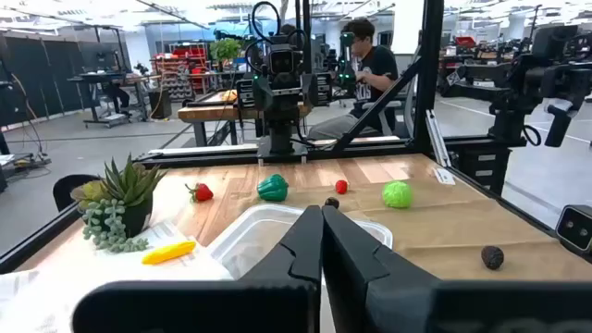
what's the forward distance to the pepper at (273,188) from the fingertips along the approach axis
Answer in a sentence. The gripper's remaining advance to be level with the pepper at (273,188) is 40.2 cm.
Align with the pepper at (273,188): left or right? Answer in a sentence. In the photo, the pepper at (273,188) is found to the left of the gripper.
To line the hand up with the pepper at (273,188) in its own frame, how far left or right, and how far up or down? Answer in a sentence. The alignment correction needed for the pepper at (273,188) in the gripper's frame is 5.6 cm to the left and 16.2 cm down.
